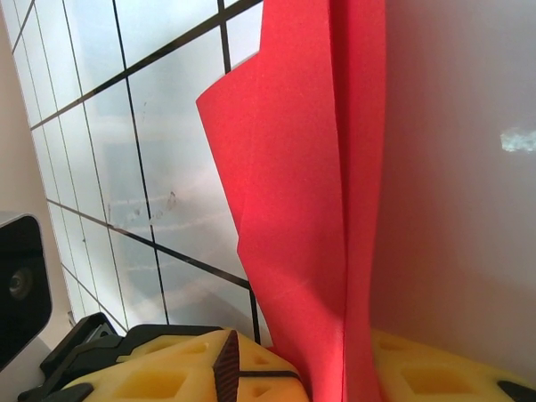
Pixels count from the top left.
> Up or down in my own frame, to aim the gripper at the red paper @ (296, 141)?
up
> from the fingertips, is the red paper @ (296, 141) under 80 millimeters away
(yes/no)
yes
